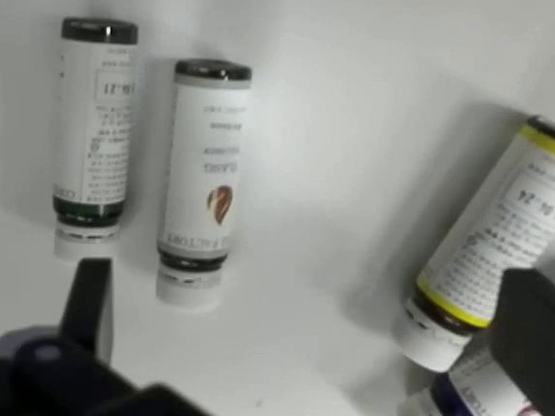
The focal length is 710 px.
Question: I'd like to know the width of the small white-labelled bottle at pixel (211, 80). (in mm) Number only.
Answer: 23

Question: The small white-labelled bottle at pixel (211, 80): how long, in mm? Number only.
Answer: 81

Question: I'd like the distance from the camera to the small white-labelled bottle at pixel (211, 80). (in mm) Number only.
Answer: 214

